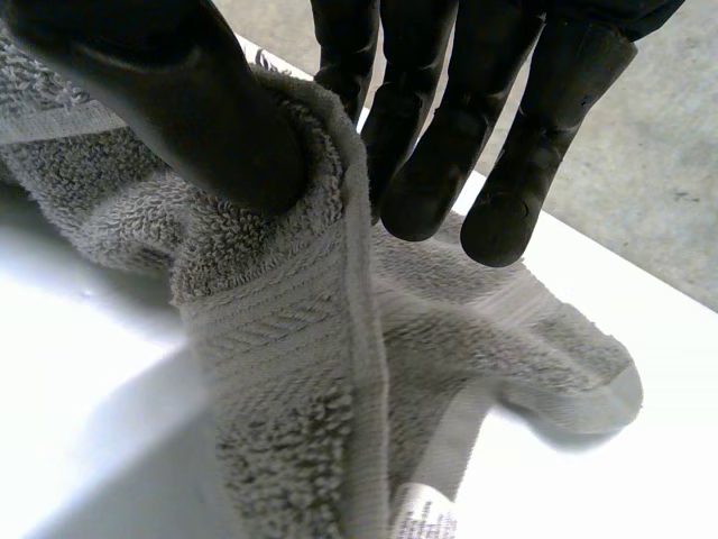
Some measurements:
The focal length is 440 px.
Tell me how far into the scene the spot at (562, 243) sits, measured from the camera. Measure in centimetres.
around 57.7 centimetres

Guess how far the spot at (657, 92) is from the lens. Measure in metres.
around 0.560 metres

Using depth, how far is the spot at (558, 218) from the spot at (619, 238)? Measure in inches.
around 3.4 inches

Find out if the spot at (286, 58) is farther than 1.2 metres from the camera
no

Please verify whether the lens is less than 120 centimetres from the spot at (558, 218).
yes

